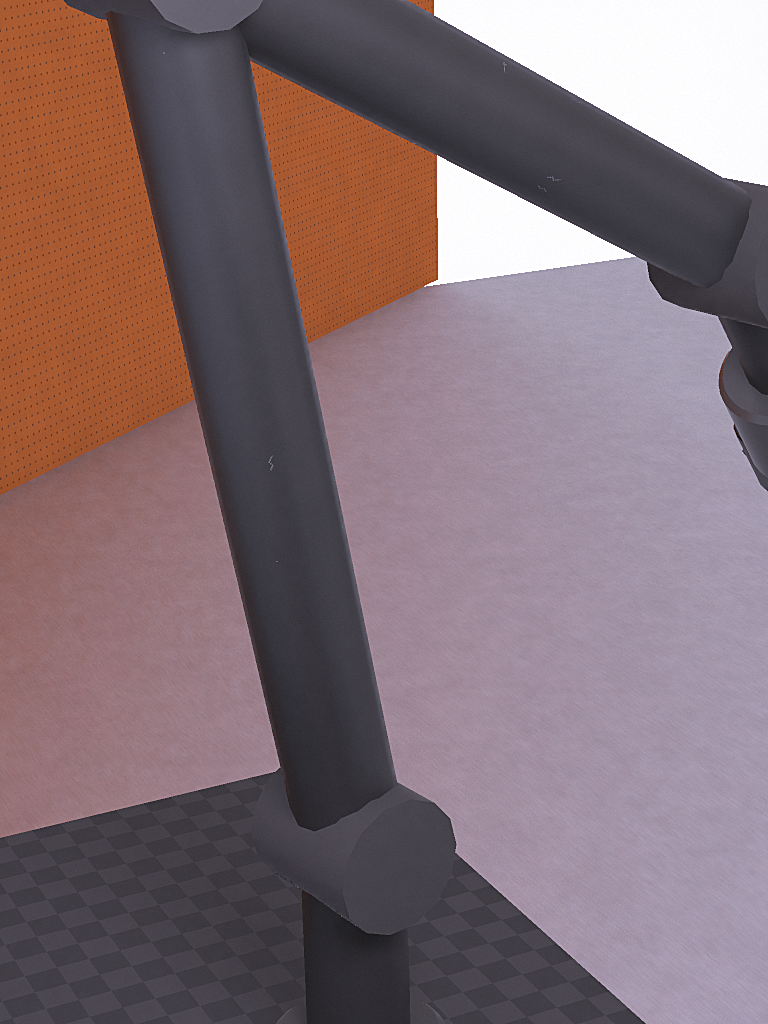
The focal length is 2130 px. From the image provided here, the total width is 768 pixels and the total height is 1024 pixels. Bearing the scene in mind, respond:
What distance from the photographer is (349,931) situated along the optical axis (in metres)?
0.883

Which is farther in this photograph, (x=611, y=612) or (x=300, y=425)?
(x=611, y=612)

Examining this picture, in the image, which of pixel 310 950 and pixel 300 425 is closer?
pixel 300 425

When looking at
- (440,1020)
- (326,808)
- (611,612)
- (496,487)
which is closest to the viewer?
(326,808)

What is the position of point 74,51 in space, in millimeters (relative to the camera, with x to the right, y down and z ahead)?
(-597, -888, 4100)

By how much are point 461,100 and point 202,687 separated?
97.61 inches

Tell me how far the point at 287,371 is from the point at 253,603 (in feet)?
0.326

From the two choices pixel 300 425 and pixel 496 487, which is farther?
pixel 496 487

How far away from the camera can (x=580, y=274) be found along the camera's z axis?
5.681 meters

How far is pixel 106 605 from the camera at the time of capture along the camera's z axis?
3.536 m

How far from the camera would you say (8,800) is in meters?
2.880

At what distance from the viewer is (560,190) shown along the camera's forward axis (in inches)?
32.90

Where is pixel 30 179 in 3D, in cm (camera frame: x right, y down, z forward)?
(-67.0, -63.0, 403.2)

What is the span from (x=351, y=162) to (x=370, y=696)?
439.5 cm

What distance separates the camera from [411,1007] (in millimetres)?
940

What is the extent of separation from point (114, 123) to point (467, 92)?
3561 millimetres

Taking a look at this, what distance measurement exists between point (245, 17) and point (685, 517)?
321.4 centimetres

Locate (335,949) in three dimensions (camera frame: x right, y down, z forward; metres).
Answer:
(-0.020, 0.183, 0.888)

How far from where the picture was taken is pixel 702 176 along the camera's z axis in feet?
2.874

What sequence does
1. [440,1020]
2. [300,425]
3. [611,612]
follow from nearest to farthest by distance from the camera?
1. [300,425]
2. [440,1020]
3. [611,612]

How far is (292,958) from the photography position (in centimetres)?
104.7

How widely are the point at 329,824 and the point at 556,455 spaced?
11.138ft

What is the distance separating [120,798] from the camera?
2.878 m
